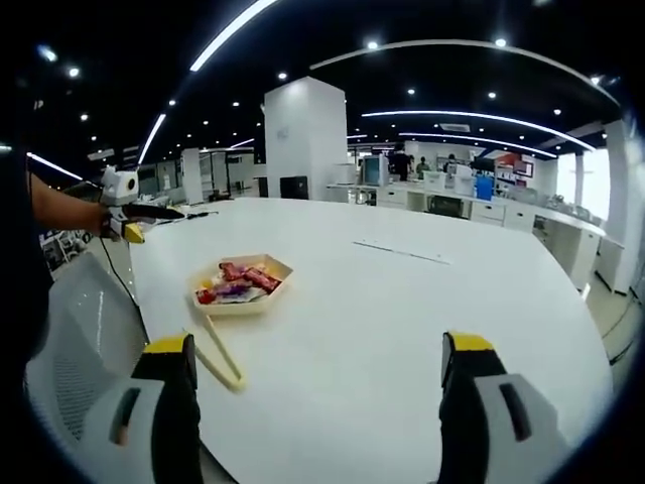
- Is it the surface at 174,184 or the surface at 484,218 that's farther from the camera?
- The surface at 174,184.
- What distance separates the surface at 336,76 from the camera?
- 2.8 metres.
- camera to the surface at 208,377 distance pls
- 0.2 metres.
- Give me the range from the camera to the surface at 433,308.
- 0.3 metres.
